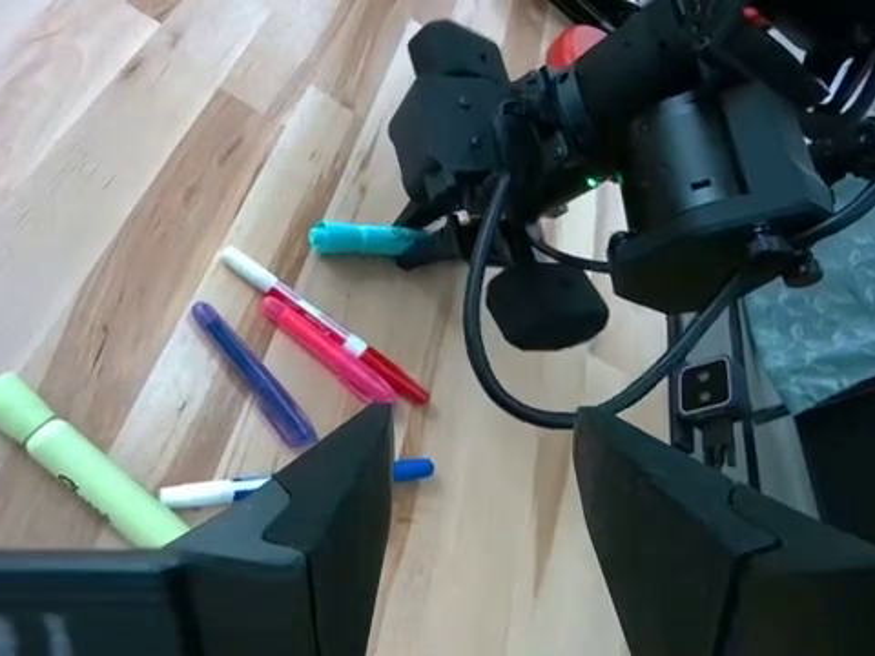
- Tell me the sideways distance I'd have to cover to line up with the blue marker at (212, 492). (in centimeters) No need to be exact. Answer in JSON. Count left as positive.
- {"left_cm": 11}
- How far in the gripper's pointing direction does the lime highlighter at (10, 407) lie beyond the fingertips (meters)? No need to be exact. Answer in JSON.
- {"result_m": 0.10}
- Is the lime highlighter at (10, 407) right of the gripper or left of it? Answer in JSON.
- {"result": "left"}
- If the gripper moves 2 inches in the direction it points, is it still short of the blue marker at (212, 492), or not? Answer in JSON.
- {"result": true}
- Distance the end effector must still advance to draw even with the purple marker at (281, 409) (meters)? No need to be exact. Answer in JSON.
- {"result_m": 0.16}
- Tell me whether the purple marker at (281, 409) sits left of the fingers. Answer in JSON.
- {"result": true}
